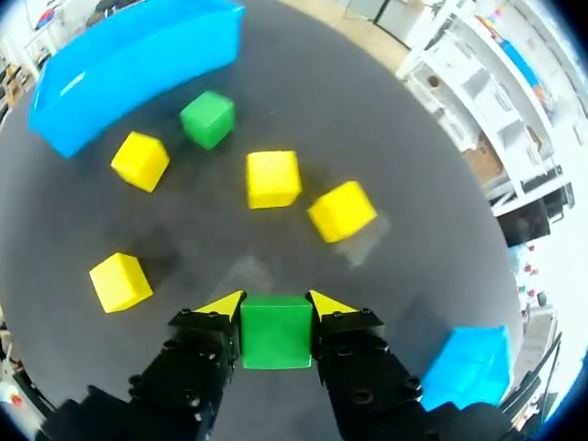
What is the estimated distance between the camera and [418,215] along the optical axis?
185 millimetres

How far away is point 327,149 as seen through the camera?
0.592 ft

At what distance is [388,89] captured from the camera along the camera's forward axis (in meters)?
0.229

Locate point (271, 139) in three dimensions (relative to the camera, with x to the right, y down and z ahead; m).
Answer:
(-0.018, -0.068, 0.172)

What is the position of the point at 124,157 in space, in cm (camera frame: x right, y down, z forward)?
(-12.0, -4.5, 11.4)

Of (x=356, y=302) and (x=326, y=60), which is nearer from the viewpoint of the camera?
(x=356, y=302)

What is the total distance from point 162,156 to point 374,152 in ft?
0.610

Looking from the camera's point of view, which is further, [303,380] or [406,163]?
[406,163]

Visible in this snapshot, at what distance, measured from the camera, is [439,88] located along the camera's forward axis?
86.9 cm

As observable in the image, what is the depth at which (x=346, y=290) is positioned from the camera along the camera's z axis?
15.3 centimetres

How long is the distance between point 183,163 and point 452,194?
0.282 metres

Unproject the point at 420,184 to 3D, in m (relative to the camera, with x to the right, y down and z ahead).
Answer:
(0.132, -0.036, 0.196)

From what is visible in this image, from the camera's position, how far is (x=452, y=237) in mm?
190

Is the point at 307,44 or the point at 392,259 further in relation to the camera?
the point at 307,44

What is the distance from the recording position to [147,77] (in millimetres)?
131

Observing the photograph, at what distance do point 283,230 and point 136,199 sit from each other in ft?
0.393

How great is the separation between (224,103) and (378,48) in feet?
7.677

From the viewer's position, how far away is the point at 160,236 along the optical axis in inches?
5.31

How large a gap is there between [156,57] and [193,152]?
0.338 ft

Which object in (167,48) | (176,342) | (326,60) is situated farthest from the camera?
(326,60)

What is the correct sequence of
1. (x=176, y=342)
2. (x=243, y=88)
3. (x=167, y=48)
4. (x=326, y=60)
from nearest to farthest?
(x=176, y=342) < (x=167, y=48) < (x=243, y=88) < (x=326, y=60)

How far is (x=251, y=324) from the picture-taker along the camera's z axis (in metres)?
0.088

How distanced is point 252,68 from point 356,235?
20.5cm
